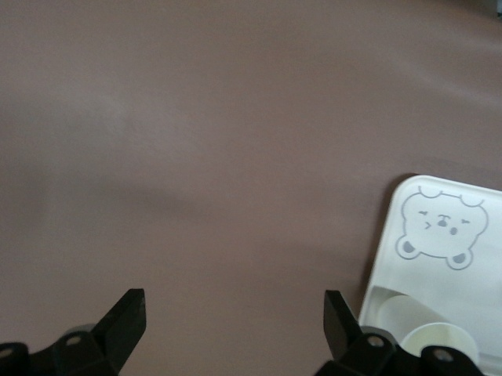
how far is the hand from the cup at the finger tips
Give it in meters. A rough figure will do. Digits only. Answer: 0.22
